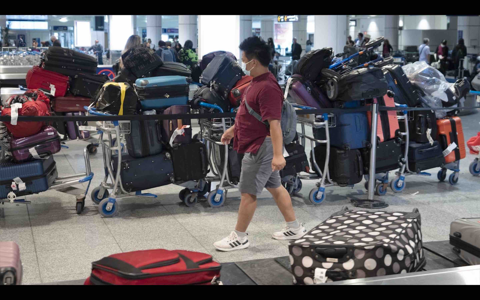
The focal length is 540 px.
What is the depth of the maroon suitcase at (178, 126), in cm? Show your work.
Edge pixels: (172, 105), (172, 146)
Actual size ~ 40.2 cm
Size in pixels = 146 - 105 = 41 px
Depth = focal length * actual size / size in pixels = 540 * 40.2 / 41 = 529.5 cm
